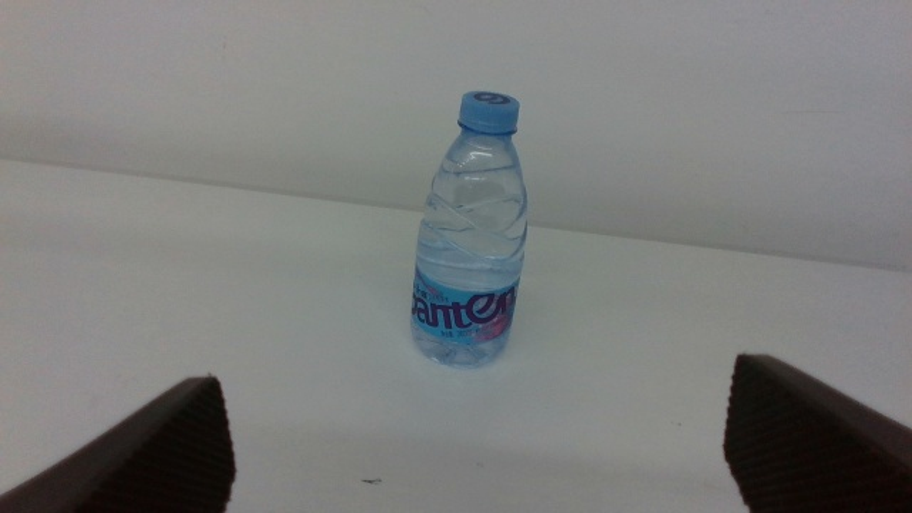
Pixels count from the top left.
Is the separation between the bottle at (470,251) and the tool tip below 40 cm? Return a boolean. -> True
